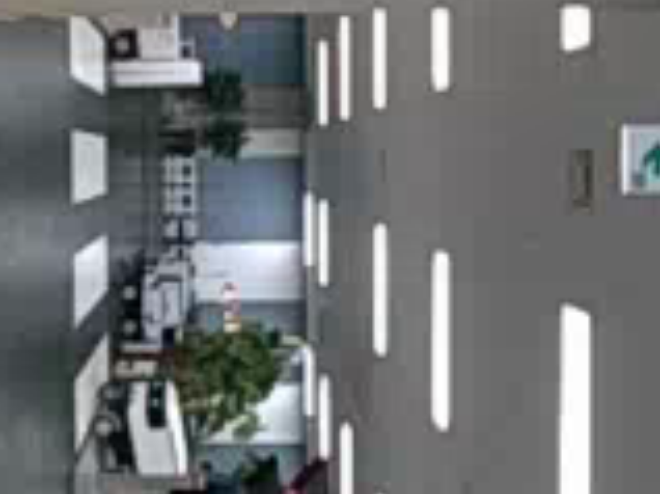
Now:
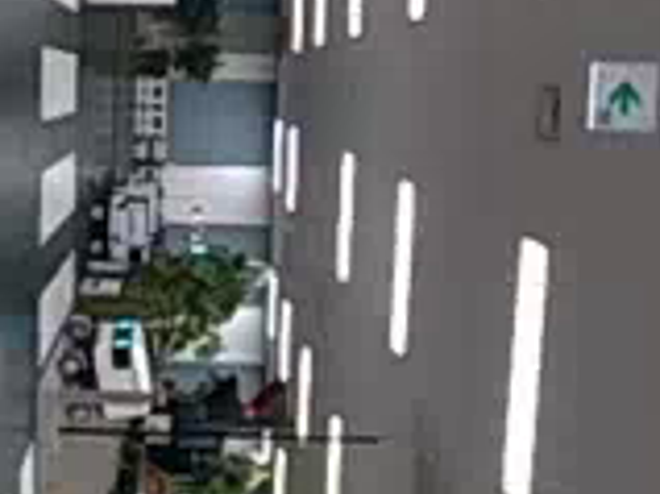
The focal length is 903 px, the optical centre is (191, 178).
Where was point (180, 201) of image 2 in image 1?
[212, 279]
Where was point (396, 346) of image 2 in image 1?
[438, 420]
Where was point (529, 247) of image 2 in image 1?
[570, 314]
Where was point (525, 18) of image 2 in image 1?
[550, 85]
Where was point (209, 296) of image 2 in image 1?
[245, 375]
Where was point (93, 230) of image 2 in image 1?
[126, 310]
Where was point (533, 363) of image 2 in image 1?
[581, 434]
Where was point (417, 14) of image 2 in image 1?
[441, 84]
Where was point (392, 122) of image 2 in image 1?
[421, 192]
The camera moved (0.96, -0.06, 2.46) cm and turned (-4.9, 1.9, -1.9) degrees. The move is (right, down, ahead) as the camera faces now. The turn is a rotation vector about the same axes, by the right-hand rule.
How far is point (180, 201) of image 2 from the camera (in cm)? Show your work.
Same point in image 1: (212, 279)
Lens distortion: small
Without the rotation = (212, 279) rotated by (4.9, -1.9, 1.9) degrees = (180, 201)
Shift in x = 180 - 180 = 0 px, too small to triangulate
Estimated depth ≈ 1196.8 cm
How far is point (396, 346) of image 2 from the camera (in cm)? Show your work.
Same point in image 1: (438, 420)
Lens distortion: small
Without the rotation = (438, 420) rotated by (4.9, -1.9, 1.9) degrees = (395, 345)
Shift in x = 395 - 396 = -1 px, too small to triangulate
Estimated depth ≈ 655.9 cm
